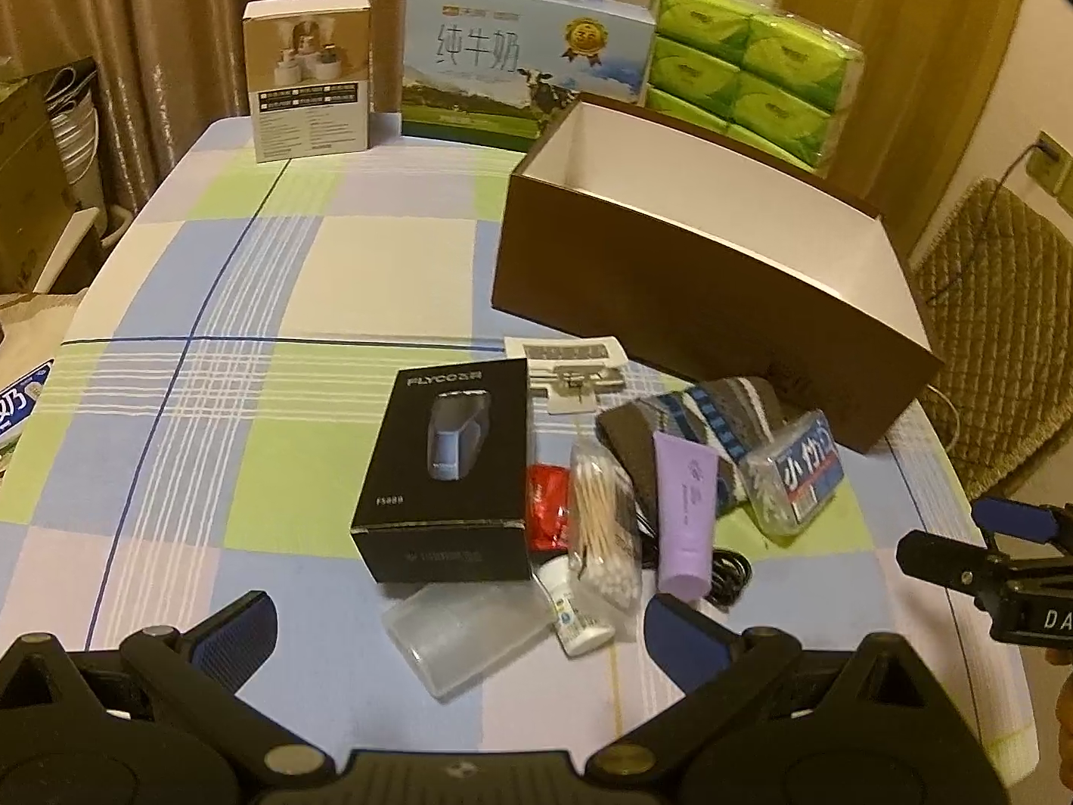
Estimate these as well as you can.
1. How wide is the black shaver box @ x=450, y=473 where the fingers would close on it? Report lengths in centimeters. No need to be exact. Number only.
8
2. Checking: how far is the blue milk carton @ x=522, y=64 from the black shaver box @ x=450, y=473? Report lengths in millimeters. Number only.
514
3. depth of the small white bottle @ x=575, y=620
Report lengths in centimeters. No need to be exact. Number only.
27
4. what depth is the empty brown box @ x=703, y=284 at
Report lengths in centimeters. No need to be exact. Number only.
34
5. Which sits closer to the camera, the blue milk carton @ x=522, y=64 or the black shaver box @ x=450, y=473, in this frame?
black shaver box
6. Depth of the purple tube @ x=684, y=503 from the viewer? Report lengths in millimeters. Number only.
294
